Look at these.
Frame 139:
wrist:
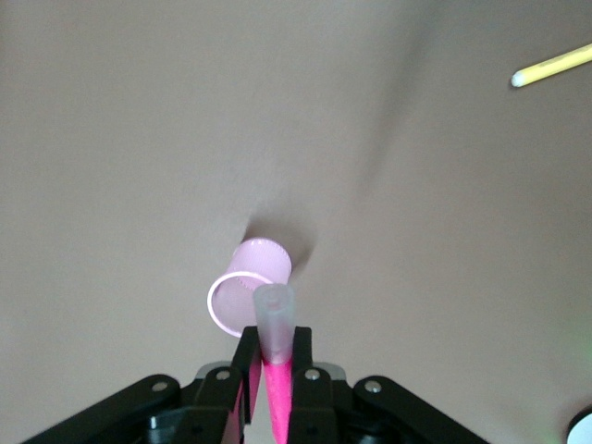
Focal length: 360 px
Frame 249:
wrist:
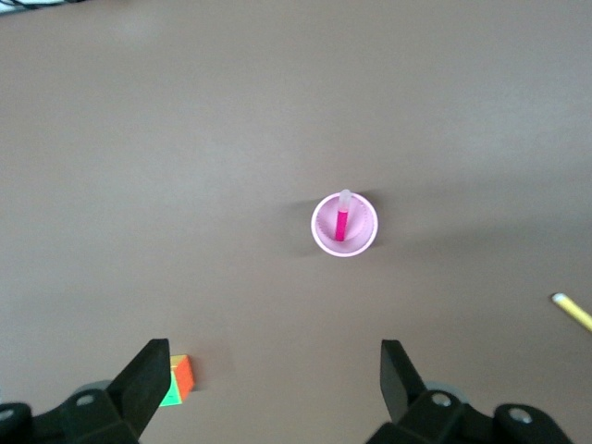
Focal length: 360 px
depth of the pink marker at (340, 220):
524 millimeters.
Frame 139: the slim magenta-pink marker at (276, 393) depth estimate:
170 millimeters.
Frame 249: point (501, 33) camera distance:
538 millimeters.
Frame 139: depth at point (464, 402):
558 millimeters.
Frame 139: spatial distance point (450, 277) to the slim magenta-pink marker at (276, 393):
376 millimeters.
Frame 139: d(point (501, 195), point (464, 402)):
340 millimeters.
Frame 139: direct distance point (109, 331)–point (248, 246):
299 millimeters.
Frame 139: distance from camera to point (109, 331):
568 millimeters.
